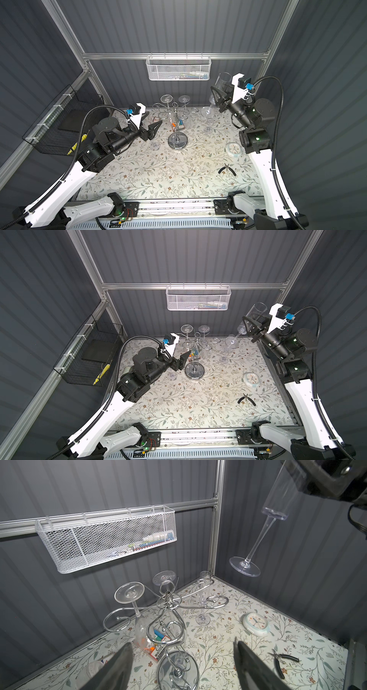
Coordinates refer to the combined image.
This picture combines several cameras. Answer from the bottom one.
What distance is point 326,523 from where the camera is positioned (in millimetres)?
471

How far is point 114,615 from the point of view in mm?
632

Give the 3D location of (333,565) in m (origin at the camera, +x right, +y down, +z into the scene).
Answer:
(0.579, -0.035, 0.494)

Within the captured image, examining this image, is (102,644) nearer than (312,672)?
No

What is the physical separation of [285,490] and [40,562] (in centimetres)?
64.1

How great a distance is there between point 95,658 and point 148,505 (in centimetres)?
61.4

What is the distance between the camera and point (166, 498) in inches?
22.69

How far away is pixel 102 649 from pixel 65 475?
57.8 centimetres

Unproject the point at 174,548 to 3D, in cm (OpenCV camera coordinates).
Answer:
(-5.0, -13.9, 71.6)

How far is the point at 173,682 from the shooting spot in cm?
42.3

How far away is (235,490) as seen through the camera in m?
0.680

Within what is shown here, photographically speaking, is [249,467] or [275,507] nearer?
[275,507]

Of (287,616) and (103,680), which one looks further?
(287,616)

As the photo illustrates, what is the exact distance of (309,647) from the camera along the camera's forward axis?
506 mm

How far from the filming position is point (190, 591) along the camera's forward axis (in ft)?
2.662

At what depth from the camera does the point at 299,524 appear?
530mm

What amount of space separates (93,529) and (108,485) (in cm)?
18.3
